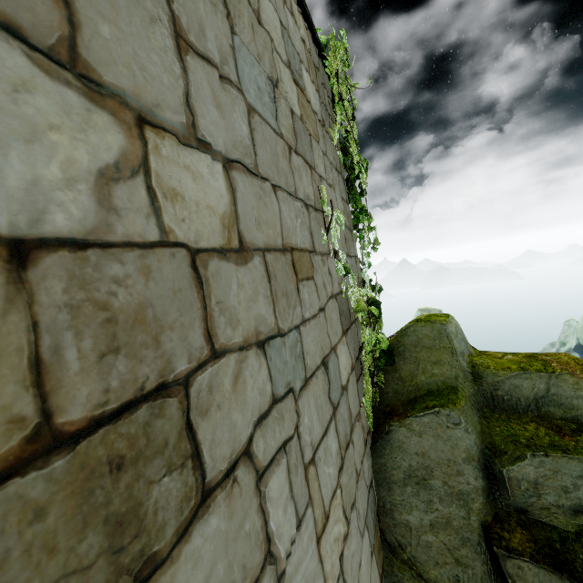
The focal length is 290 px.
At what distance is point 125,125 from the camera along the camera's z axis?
27.8 inches

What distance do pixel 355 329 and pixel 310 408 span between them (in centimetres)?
167

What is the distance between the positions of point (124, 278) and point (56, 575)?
0.52 m

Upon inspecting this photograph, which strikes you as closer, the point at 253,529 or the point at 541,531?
the point at 253,529

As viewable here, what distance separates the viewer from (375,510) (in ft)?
8.81

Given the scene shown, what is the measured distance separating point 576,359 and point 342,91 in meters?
3.63

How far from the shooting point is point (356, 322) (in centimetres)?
326

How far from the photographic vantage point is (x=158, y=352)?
2.35 feet

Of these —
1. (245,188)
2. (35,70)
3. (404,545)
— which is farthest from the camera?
(404,545)

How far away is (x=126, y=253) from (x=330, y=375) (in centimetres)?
159

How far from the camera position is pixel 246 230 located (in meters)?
1.20

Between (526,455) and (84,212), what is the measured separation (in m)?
3.21

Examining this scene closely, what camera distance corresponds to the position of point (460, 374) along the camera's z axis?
2836 millimetres

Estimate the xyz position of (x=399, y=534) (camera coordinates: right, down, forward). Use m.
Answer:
(0.99, 2.23, 2.68)

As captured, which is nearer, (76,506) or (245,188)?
(76,506)

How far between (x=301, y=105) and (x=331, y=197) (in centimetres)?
87

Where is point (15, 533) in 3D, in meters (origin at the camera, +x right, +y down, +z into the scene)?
(-0.41, 0.36, 0.43)

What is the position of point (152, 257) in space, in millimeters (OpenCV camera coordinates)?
(-354, -87, 744)

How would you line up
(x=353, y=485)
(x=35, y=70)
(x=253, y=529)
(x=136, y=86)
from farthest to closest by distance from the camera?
(x=353, y=485), (x=253, y=529), (x=136, y=86), (x=35, y=70)

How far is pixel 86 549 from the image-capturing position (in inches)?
20.3

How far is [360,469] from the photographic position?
238 cm

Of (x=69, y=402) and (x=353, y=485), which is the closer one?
(x=69, y=402)

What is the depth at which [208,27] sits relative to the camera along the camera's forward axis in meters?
1.15
